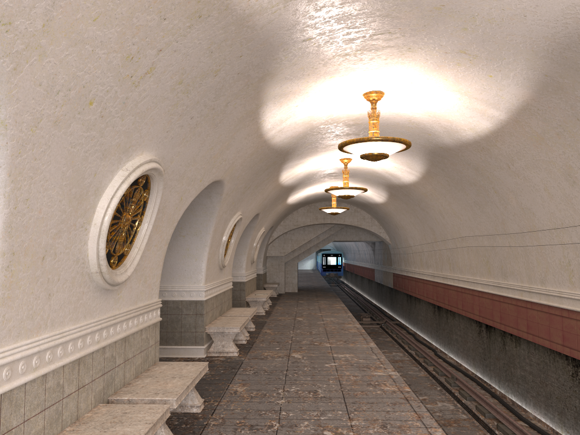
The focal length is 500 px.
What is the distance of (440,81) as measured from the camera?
6.29 m

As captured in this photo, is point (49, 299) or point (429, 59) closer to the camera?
point (49, 299)

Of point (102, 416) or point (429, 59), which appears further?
point (429, 59)

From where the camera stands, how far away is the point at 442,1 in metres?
4.46

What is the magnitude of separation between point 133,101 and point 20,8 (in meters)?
1.40

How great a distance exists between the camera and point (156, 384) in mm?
4873

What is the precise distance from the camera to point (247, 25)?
3.99 meters

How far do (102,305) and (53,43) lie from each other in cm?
248

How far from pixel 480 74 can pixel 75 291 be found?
4833 millimetres

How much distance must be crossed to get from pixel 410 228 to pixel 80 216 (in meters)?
13.9

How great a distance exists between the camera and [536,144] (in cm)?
653

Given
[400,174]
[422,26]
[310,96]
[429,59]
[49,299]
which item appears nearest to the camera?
[49,299]

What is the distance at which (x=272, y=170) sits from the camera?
1004cm

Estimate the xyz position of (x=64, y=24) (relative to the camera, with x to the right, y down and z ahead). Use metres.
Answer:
(-1.11, -0.96, 2.48)

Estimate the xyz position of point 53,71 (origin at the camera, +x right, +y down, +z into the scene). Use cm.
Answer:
(-123, -76, 262)

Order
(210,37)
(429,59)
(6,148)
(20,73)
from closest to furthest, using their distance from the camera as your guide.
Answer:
(20,73), (6,148), (210,37), (429,59)

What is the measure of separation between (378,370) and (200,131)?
4.64 metres

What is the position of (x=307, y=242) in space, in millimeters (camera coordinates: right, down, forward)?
(814, 1150, 22910)

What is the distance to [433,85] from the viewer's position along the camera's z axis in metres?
6.49

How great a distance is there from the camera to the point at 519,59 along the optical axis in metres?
5.14

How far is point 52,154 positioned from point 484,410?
8382 mm

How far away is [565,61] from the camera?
4.79 meters

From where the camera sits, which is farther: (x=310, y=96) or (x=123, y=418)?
(x=310, y=96)
